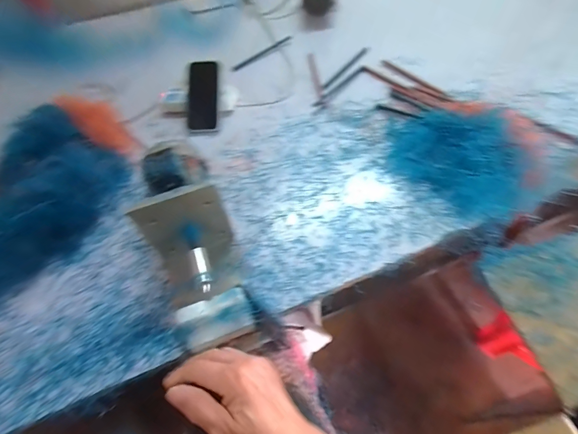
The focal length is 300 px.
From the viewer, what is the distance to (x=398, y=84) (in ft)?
2.297

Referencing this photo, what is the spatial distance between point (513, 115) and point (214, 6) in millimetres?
1052

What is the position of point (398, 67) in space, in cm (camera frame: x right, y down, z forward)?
(26.4, -35.9, 73.2)

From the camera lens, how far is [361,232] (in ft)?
1.613

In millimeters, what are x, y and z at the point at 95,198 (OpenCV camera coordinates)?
(-341, -32, 536)

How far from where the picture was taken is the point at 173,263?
1.527 feet

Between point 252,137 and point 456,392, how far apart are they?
1057mm

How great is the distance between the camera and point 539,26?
768 mm

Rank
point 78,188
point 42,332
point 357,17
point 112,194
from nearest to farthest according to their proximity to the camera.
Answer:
point 42,332
point 78,188
point 112,194
point 357,17

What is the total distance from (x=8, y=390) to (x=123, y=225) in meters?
0.259

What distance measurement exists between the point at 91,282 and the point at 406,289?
3.304ft

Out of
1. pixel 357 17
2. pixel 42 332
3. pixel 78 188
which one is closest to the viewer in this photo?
pixel 42 332

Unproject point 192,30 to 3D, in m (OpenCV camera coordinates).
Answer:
(-0.346, -0.668, 1.088)

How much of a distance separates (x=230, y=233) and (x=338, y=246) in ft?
0.562

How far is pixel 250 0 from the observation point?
3.221 ft

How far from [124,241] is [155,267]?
0.084 metres

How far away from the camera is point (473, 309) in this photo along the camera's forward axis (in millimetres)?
1185

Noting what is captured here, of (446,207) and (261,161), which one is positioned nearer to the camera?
(446,207)

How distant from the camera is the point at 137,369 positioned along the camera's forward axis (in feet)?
1.294

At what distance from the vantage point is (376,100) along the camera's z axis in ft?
2.223

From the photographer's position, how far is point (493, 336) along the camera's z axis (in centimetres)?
105.1

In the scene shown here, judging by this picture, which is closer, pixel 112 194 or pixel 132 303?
pixel 132 303

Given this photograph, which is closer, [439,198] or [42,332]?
[42,332]
